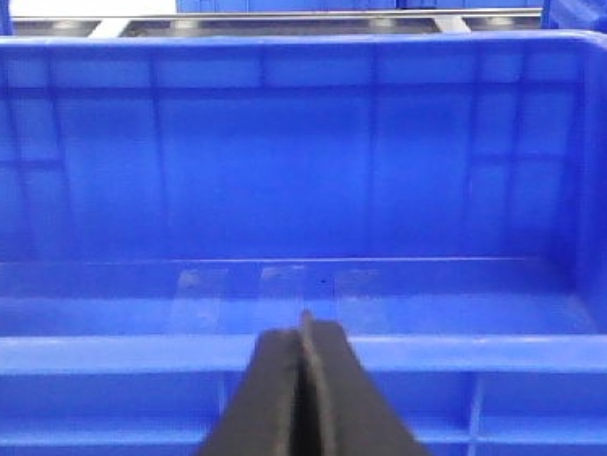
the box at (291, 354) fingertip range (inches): 0.7
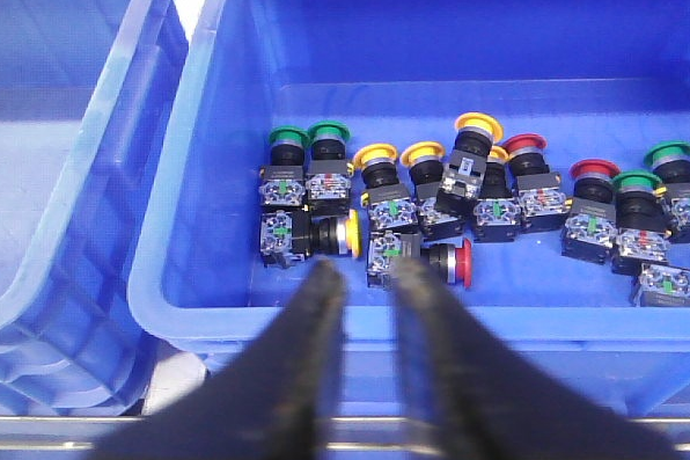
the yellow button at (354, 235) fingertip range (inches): 12.1
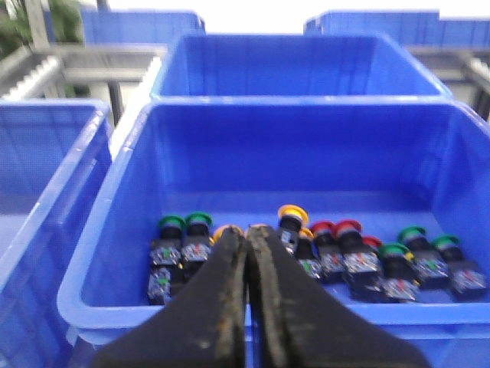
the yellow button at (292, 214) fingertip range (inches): 14.0
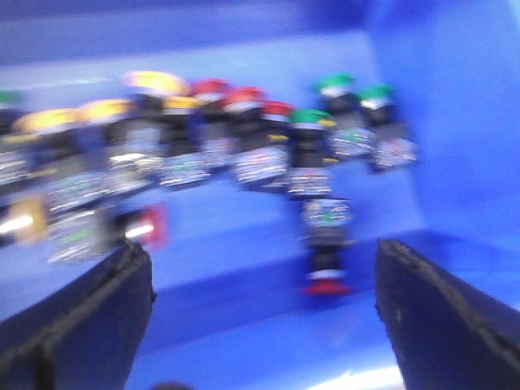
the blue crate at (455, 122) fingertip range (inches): 10.1
